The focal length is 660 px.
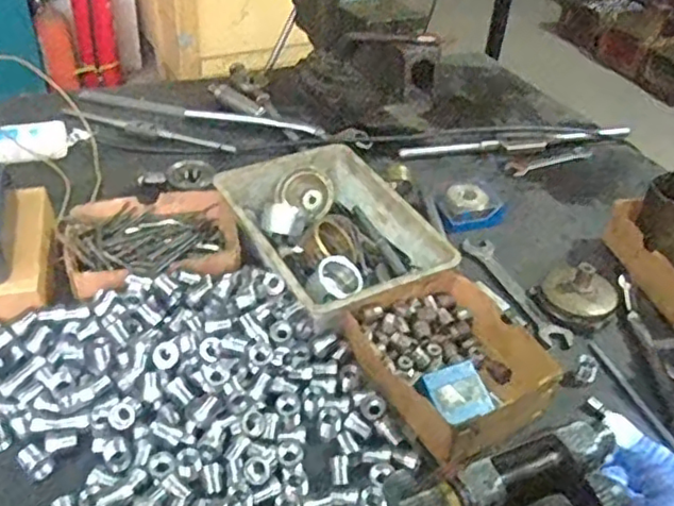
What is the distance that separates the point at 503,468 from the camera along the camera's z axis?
0.368 m

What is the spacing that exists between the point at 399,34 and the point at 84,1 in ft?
5.411

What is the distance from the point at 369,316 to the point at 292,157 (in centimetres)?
24.9

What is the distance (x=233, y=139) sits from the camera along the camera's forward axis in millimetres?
944

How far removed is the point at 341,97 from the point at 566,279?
508mm

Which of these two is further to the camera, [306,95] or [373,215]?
[306,95]

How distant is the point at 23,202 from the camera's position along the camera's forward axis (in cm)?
69.1

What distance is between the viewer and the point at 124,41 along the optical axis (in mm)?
2379

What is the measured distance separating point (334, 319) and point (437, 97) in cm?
61.3

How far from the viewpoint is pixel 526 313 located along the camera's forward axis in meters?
0.704

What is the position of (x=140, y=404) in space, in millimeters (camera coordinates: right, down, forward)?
(-164, 126, 557)

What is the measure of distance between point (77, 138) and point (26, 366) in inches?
15.70

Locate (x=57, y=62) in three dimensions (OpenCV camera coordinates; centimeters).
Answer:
(-95.9, -65.6, 224.0)

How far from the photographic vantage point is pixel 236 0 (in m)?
2.118

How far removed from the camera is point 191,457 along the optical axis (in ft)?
1.724

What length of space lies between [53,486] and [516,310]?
46.0 cm

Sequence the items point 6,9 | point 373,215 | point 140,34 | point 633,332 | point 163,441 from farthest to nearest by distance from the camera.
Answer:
point 140,34, point 6,9, point 373,215, point 633,332, point 163,441

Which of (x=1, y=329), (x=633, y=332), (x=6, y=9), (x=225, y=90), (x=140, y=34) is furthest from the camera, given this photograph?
(x=140, y=34)

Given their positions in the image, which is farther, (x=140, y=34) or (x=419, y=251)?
(x=140, y=34)

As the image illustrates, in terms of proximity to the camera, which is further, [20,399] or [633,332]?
[633,332]

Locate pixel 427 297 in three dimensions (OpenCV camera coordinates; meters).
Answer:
(0.092, 0.044, 0.669)

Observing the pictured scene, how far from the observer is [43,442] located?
0.535 metres

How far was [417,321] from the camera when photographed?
25.38 inches
